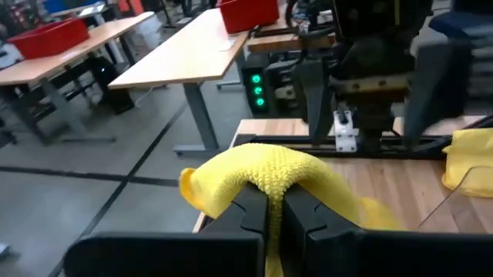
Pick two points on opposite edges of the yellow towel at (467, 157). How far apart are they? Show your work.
Physical size ~ 14.3 cm
Opposite edges: (467, 129), (467, 194)
Size in the image = 194 - 129 = 65 px
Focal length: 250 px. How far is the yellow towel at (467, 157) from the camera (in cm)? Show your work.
Distance from the camera = focal length * physical size / size in the image = 250 * 14.3 / 65 = 55.0 cm
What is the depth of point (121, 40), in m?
3.329
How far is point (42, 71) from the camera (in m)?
2.082
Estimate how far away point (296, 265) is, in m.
0.069
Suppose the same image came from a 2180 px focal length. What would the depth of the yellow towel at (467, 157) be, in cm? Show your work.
Distance from the camera = focal length * physical size / size in the image = 2180 * 14.3 / 65 = 479.6 cm
